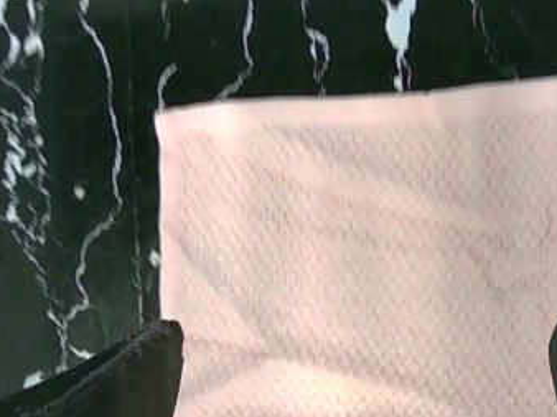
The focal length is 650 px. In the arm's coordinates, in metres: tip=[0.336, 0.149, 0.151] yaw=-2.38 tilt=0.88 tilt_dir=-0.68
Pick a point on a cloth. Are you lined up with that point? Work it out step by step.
Cloth: pixel (374, 256)
Going straight down, the gripper lands at: (418, 299)
Gap right in the picture ≈ -0.019 m
Gap up in the picture ≈ 0.019 m
Picture right, in the arm's axes = (cos(yaw), sin(yaw)) = (cos(-2.38), sin(-2.38)) = (-0.724, -0.690)
Picture up, in the arm's axes = (-sin(yaw), cos(yaw)) = (0.690, -0.724)
Move = gap right × picture right + gap up × picture up = -0.019 × (-0.724, -0.690) + 0.019 × (0.690, -0.724) = (0.027, -0.001) m
New position = tip + move = (0.336, 0.149) + (0.027, -0.001) = (0.363, 0.148) m
Distance to move = √(0.027² + (-0.001)²) = 0.027 m
Lined up (within 0.02 m)? 0.027 ≥ 0.02, so no
